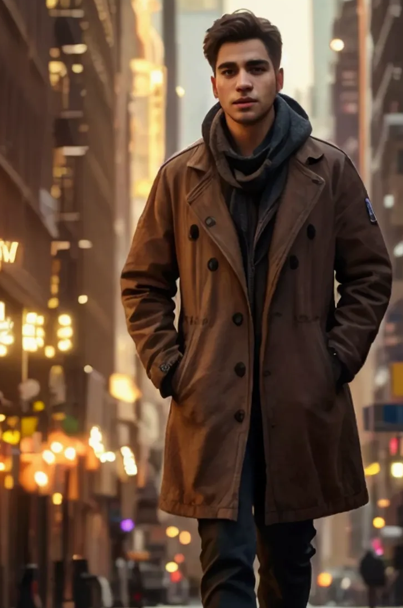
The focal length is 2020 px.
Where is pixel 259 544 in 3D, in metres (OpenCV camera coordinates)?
(0.20, 0.83, 6.92)

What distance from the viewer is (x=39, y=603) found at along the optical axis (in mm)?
49340

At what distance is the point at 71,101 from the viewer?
6353 cm

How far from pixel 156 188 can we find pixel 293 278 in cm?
63

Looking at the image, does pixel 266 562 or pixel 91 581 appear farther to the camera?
pixel 91 581

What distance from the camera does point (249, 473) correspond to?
6.71m

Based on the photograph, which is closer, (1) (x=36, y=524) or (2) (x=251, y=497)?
(2) (x=251, y=497)

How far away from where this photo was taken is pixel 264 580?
23.3ft

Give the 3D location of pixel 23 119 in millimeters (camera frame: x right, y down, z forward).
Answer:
(-4255, -4395, 48414)

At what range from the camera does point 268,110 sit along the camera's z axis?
6942 millimetres

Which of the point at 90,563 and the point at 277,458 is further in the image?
the point at 90,563

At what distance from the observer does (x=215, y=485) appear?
664cm

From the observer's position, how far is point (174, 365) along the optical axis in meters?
6.79

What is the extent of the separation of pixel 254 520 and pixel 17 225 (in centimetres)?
4147

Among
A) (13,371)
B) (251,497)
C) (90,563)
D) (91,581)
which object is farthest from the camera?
(90,563)

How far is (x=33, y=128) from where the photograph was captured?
5057cm

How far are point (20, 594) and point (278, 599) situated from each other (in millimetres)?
26958

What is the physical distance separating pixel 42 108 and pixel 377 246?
149ft

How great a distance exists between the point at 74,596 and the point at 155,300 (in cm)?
3946

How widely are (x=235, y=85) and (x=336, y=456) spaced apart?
4.31 ft

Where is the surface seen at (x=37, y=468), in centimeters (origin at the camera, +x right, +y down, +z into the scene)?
(-369, 368, 4540)

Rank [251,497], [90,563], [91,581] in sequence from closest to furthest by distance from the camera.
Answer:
[251,497], [91,581], [90,563]

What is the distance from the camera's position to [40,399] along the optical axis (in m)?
41.6
